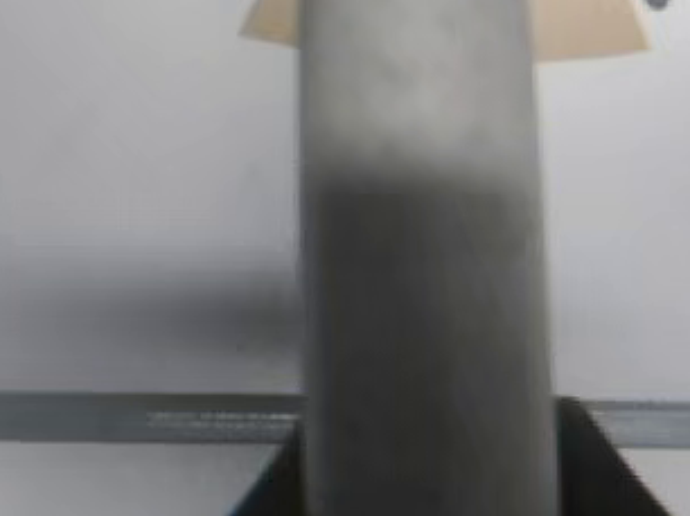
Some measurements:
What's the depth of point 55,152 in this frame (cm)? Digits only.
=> 17.4
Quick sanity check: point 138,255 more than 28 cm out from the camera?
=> No
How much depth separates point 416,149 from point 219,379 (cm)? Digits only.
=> 10.7
